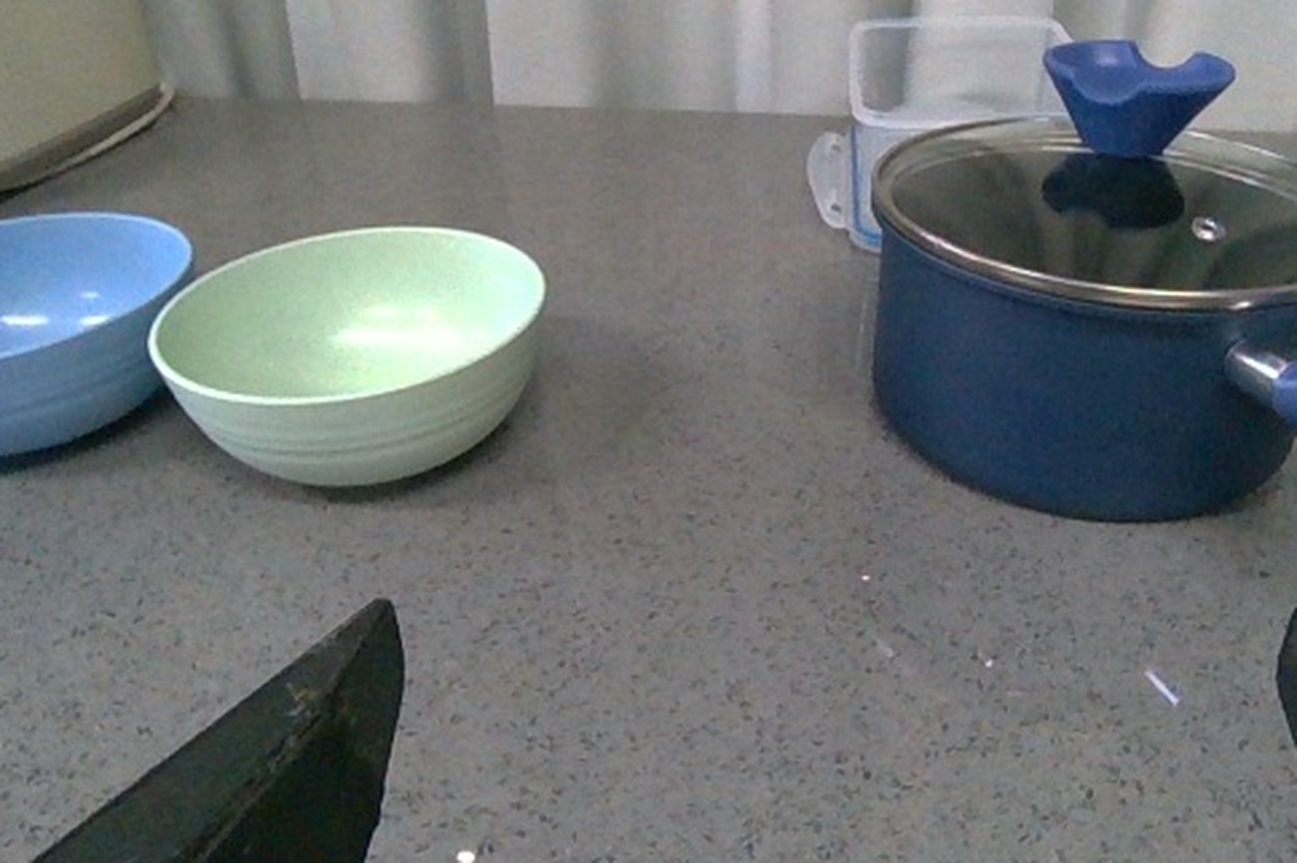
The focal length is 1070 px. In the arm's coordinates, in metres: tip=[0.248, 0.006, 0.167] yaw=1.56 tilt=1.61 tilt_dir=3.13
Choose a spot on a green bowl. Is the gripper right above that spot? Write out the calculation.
Green bowl: at (347, 357)
Spot straight below the gripper: below the picture
Offset right in the picture ≈ -0.172 m
Offset up in the picture ≈ 0.317 m
Picture right, in the arm's axes = (cos(yaw), sin(yaw)) = (cos(1.56), sin(1.56)) = (0.011, 1.000)
Picture up, in the arm's axes = (-sin(yaw), cos(yaw)) = (-1.000, 0.011)
Move = offset right * picture right + offset up * picture up = -0.172 * (0.011, 1.000) + 0.317 * (-1.000, 0.011) = (-0.319, -0.169) m
Goal = tip + move = (0.248, 0.006) + (-0.319, -0.169) = (-0.071, -0.163) m
Distance to move = sqrt((-0.319)^2 + (-0.169)^2) = 0.361 m
Lined up (within 0.02 m)? 0.361 >= 0.02, so no
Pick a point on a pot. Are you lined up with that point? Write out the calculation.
Pot: at (1110, 349)
Spot straight below the gripper: below the picture
Offset right in the picture ≈ 0.106 m
Offset up in the picture ≈ 0.219 m
Picture right, in the arm's axes = (cos(yaw), sin(yaw)) = (cos(1.56), sin(1.56)) = (0.011, 1.000)
Picture up, in the arm's axes = (-sin(yaw), cos(yaw)) = (-1.000, 0.011)
Move = offset right * picture right + offset up * picture up = 0.106 * (0.011, 1.000) + 0.219 * (-1.000, 0.011) = (-0.218, 0.108) m
Goal = tip + move = (0.248, 0.006) + (-0.218, 0.108) = (0.030, 0.114) m
Distance to move = sqrt((-0.218)^2 + 0.108^2) = 0.243 m
Lined up (within 0.02 m)? 0.243 >= 0.02, so no
